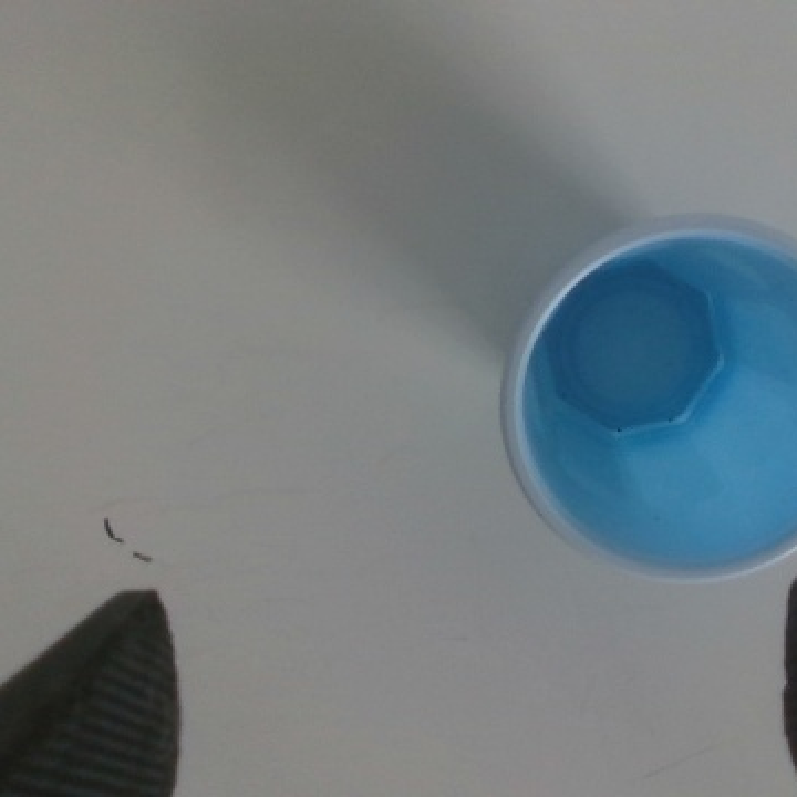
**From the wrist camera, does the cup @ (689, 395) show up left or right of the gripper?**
Right.

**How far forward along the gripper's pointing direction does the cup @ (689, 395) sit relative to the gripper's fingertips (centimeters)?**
About 14.5cm.

